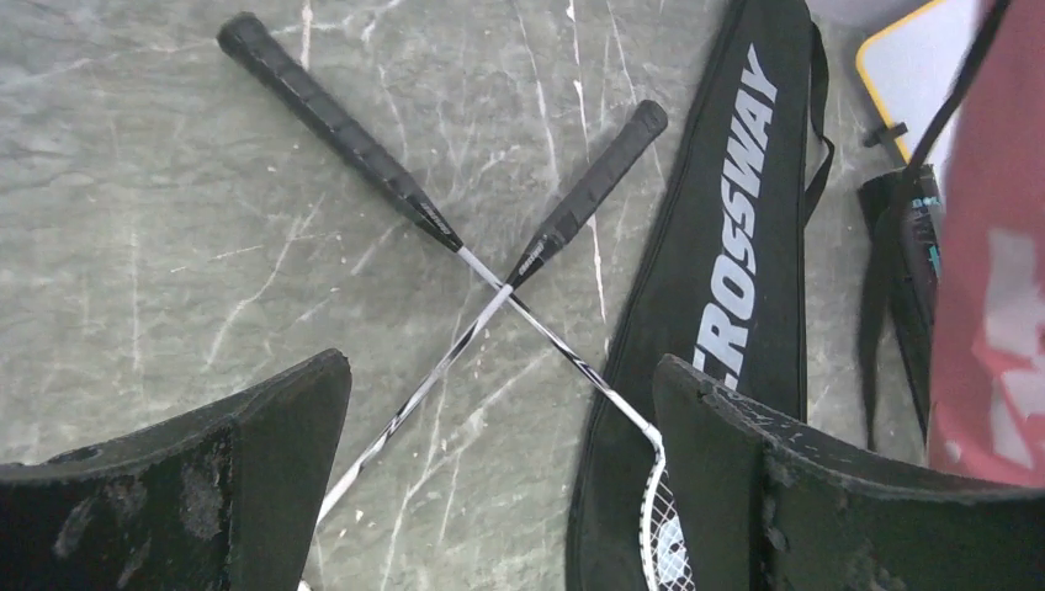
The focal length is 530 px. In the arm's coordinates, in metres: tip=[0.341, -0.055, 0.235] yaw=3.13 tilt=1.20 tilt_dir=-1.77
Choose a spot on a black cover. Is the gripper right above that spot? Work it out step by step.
Black cover: pixel (720, 239)
Going straight down, the gripper lands at: (362, 406)
Gap right in the image ≈ 0.297 m
Gap up in the image ≈ 0.158 m
Image right, in the arm's axes = (cos(yaw), sin(yaw)) = (cos(3.13), sin(3.13)) = (-1.000, 0.012)
Image up, in the arm's axes = (-sin(yaw), cos(yaw)) = (-0.012, -1.000)
Move = gap right × image right + gap up × image up = 0.297 × (-1.000, 0.012) + 0.158 × (-0.012, -1.000) = (-0.299, -0.154) m
Goal = tip + move = (0.341, -0.055) + (-0.299, -0.154) = (0.042, -0.209) m
Length of the move = √((-0.299)² + (-0.154)²) = 0.336 m
Lined up (within 0.02 m)? 0.336 ≥ 0.02, so no
